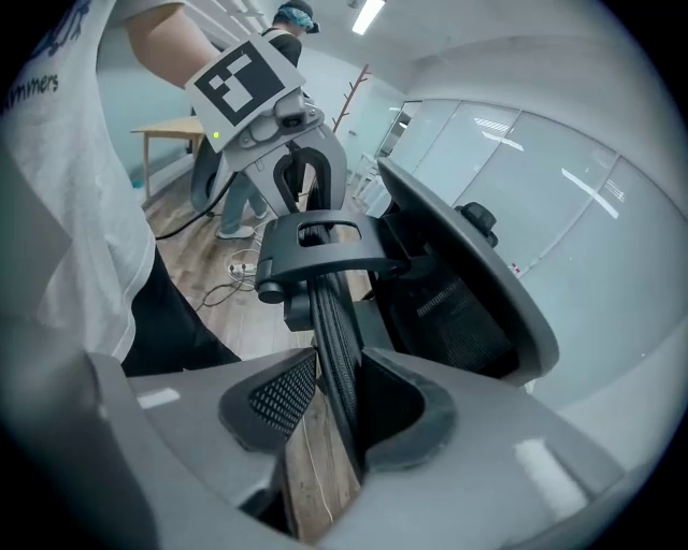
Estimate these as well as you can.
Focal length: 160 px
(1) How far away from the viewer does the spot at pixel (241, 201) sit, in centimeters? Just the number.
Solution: 111.5
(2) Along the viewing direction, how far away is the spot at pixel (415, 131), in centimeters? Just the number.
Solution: 242.4
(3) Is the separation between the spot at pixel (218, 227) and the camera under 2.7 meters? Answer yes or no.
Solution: Yes.
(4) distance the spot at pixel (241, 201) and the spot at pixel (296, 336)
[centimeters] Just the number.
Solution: 113.2
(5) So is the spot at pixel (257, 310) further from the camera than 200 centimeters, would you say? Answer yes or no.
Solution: No.
